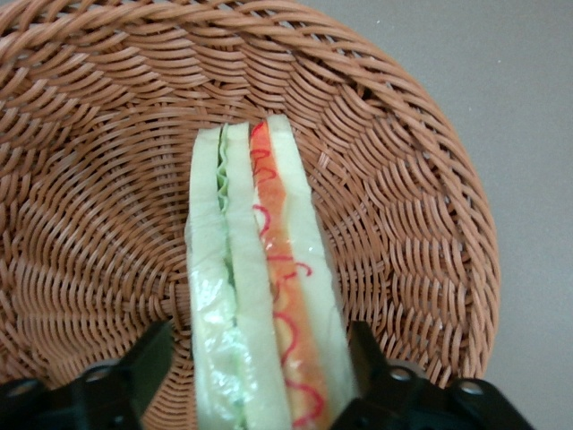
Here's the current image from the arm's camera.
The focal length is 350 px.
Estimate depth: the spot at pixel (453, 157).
The camera is 151 millimetres from the spot at pixel (453, 157).
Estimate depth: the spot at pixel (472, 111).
The camera is 197 millimetres from the spot at pixel (472, 111).
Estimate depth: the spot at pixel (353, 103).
The camera is 154 millimetres from the spot at pixel (353, 103).
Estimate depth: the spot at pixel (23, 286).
The camera is 195 millimetres from the spot at pixel (23, 286).
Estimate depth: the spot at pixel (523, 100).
The camera is 197 millimetres from the spot at pixel (523, 100).
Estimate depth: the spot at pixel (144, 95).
The camera is 178 millimetres from the spot at pixel (144, 95).
